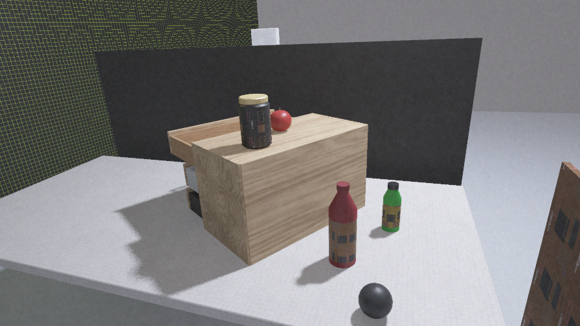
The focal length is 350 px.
[INFO] spatial distance the jar located at column 255, row 121 to the bottle located at column 391, row 208: 17.3 inches
[INFO] sensor-to-bottle located at column 391, row 208 distance: 37.0 inches
[INFO] camera-to-jar located at column 255, row 121 distance: 32.5 inches
[INFO] pixel column 21, row 275 camera range: 72.8 inches
[INFO] distance camera to the ball located at column 375, row 301: 25.7 inches
